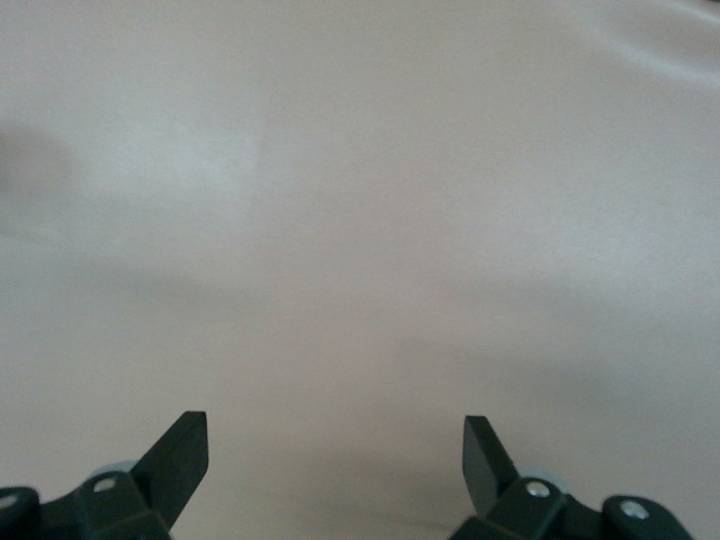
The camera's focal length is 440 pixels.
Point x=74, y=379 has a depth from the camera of 0.507 meters.
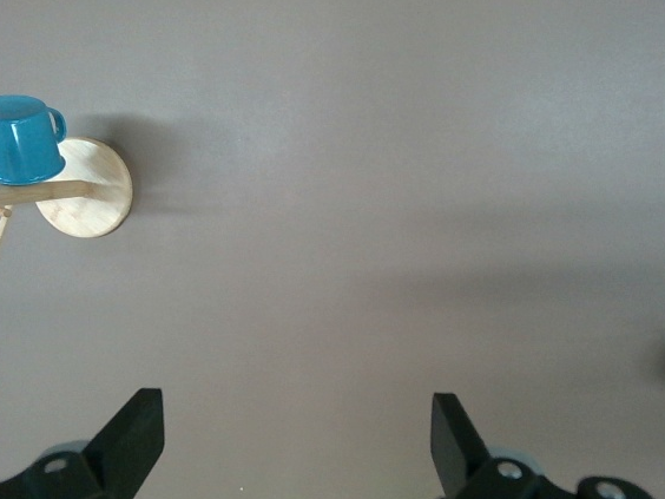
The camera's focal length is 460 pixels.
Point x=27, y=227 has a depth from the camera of 0.608 meters.
